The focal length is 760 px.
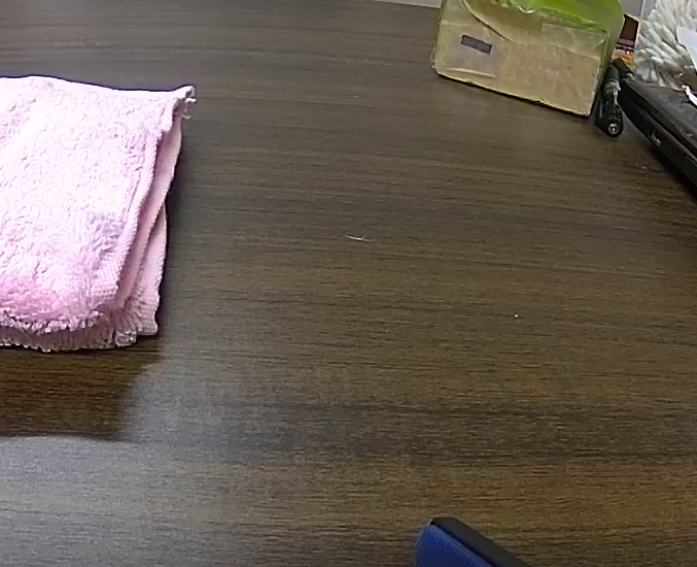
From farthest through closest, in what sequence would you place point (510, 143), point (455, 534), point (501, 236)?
point (510, 143) → point (501, 236) → point (455, 534)

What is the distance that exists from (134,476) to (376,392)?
69 mm

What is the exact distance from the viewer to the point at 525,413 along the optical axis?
206 mm

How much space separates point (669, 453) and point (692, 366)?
1.87 inches

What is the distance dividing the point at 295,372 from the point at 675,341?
135mm

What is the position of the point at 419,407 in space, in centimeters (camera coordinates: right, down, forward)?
(1.9, 3.2, 20.2)

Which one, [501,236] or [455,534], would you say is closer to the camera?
[455,534]

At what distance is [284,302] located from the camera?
0.233 metres

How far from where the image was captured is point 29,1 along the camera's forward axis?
51.5 cm

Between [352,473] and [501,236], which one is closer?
[352,473]

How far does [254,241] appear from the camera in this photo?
0.258m

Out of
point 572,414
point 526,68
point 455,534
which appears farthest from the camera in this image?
point 526,68

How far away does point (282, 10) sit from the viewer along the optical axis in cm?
52.8

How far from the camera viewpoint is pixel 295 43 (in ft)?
1.513

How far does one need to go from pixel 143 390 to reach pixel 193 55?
28.3 cm

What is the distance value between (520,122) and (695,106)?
0.108 metres

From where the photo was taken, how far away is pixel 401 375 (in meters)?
0.212

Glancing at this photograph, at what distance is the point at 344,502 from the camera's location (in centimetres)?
17.1

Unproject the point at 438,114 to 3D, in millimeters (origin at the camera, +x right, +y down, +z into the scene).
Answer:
(48, -86, 388)

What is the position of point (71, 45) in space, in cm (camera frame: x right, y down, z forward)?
(-15.9, -14.5, 42.4)

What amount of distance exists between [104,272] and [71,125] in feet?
0.336

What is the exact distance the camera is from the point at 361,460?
0.183m

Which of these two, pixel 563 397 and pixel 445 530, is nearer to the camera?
pixel 445 530
